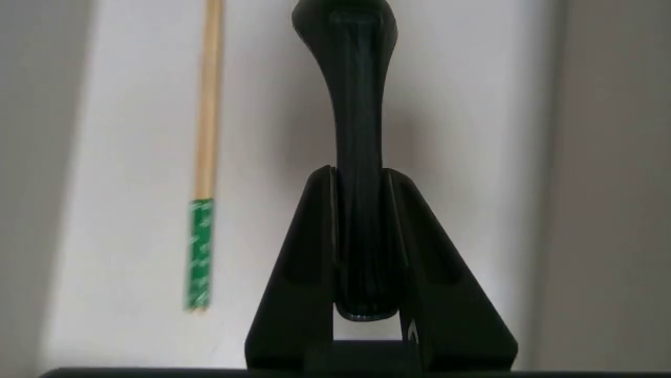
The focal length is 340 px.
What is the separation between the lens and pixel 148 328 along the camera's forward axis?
0.791 ft

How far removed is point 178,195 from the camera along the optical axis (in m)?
0.247

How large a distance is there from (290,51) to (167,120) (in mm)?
104

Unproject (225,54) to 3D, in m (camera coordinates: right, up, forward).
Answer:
(-0.079, 0.099, 0.252)

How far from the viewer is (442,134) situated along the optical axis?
23.3 centimetres

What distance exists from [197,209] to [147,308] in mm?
79

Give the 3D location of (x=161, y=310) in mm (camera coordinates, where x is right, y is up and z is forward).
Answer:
(-121, -87, 241)

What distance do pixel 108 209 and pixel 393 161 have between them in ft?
0.687

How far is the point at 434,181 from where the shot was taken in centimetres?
23.1

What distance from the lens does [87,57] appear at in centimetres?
25.4

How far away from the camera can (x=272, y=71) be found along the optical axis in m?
0.249

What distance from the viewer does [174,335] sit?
239 millimetres

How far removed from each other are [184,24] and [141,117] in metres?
0.076

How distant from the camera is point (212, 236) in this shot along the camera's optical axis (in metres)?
0.241

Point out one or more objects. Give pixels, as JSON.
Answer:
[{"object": "black spoon", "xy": [346, 63]}]
